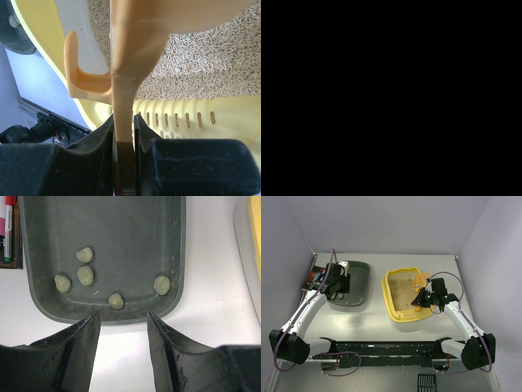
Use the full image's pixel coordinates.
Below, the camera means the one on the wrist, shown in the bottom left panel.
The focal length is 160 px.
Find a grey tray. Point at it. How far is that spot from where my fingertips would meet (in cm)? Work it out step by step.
Where the fingertips would meet: at (131, 315), depth ≈ 14.9 cm
Grey tray: at (134, 228), depth ≈ 30.9 cm
Forward = object depth − fingertip depth = 30.9 − 14.9 = 16.0 cm
Right of the fingertips ≈ 0.8 cm
Down from the fingertips ≈ -14.7 cm
Total distance = √(forward² + right² + down²) = √(16.0² + 0.8² + (-14.7)²) = 21.7 cm
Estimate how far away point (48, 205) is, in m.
0.299
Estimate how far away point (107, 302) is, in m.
0.323
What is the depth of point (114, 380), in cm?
34.8
